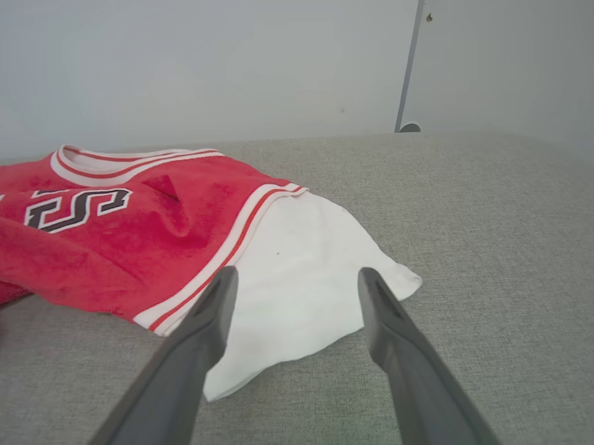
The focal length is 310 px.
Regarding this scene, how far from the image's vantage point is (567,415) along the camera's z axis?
140 mm

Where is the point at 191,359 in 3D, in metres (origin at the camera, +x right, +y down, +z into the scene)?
(-0.025, 0.033, 0.072)

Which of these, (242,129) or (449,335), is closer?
(449,335)

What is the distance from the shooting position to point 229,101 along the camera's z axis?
51.2cm

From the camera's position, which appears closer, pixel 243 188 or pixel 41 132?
pixel 243 188

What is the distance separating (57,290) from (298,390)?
0.147 metres

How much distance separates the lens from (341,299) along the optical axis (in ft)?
0.591

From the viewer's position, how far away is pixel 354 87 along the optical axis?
50.7 centimetres

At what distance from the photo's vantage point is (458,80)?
566mm

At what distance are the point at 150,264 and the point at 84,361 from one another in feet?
0.204

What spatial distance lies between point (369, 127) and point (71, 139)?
53.6 cm

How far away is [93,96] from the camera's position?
1.615 feet

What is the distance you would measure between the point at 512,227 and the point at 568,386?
117mm

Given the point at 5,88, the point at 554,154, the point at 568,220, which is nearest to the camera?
the point at 568,220

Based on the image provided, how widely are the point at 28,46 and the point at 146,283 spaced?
0.504m

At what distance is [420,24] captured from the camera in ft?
1.658

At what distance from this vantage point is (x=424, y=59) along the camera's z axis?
54.0 cm

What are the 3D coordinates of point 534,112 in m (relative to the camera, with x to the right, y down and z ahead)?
(0.474, -0.221, 0.603)

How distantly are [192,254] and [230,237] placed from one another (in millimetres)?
27

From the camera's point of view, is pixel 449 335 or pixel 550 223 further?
pixel 550 223

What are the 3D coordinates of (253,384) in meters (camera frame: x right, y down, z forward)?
(-0.022, 0.083, 0.155)

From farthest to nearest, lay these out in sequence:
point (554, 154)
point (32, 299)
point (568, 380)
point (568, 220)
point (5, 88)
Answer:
1. point (5, 88)
2. point (554, 154)
3. point (568, 220)
4. point (32, 299)
5. point (568, 380)

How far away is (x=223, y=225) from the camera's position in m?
0.209
